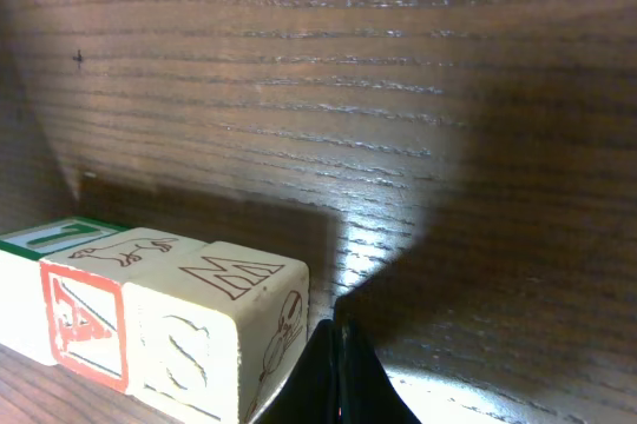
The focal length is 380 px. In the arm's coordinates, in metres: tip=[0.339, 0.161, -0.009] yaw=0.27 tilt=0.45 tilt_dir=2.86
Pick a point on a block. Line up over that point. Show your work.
Block: pixel (216, 307)
Spot straight below the gripper: (338, 342)
Error right in the image ≈ -0.014 m
Error up in the image ≈ 0.020 m
Image right, in the arm's axes = (cos(yaw), sin(yaw)) = (cos(0.27), sin(0.27)) = (0.964, 0.267)
Image up, in the arm's axes = (-sin(yaw), cos(yaw)) = (-0.267, 0.964)
Move = error right × image right + error up × image up = -0.014 × (0.964, 0.267) + 0.020 × (-0.267, 0.964) = (-0.019, 0.016) m
Target = tip + move = (0.339, 0.161) + (-0.019, 0.016) = (0.320, 0.177) m
Distance to move = √((-0.019)² + 0.016²) = 0.025 m
Lined up already (within 0.02 m)? 0.025 ≥ 0.02, so no
